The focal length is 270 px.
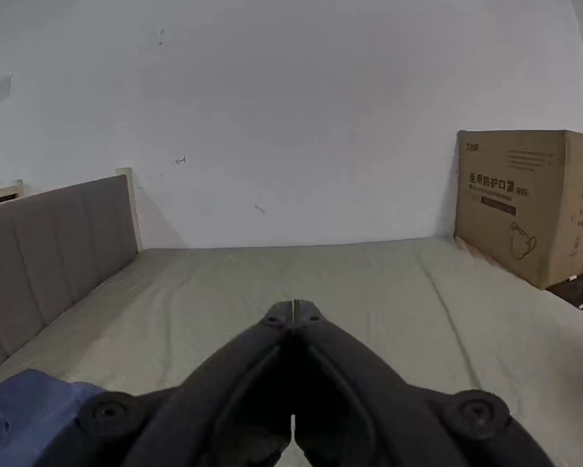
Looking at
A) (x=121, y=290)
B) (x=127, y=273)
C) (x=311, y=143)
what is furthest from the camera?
(x=311, y=143)

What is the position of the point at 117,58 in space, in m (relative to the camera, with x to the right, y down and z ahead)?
(-0.823, -0.776, 0.881)

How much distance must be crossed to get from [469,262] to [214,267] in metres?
0.951

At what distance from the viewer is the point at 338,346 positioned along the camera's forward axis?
8.2 centimetres

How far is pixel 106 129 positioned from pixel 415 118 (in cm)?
140.9

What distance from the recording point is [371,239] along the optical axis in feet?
3.855

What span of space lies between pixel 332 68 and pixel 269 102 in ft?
0.983

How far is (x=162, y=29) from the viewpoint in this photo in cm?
85.3

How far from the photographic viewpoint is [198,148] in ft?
3.380

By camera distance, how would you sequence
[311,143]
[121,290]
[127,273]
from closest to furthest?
1. [121,290]
2. [127,273]
3. [311,143]

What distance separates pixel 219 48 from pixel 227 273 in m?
0.898

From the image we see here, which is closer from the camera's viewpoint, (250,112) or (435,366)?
(435,366)

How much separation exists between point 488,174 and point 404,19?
770mm

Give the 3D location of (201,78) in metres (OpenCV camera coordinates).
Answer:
(-0.377, -0.630, 0.937)

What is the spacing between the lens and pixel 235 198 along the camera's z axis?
43.26 inches

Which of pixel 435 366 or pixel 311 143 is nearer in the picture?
pixel 435 366

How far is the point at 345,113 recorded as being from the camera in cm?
99.6

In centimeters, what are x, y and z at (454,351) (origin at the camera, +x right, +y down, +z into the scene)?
(34.3, 26.4, 47.8)

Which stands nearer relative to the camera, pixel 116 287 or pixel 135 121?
pixel 116 287

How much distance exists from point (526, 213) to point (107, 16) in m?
1.978

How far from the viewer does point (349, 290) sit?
775 mm

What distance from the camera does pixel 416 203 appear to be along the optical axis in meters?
1.119

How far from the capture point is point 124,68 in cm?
90.0
